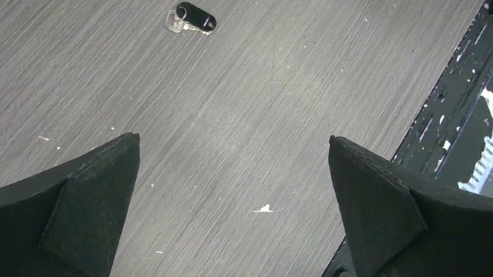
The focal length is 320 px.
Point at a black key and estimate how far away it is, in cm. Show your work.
Pixel: (200, 18)
Edges: (176, 6), (215, 27)
Size in the image = sqrt((215 - 176)**2 + (27 - 6)**2) = 44 px
True size ~ 4.9 cm
Depth = focal length * true size / size in the image = 320 * 4.9 / 44 = 35.6 cm
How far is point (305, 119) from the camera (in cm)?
38.2
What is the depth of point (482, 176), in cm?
41.9
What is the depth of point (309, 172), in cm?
37.5
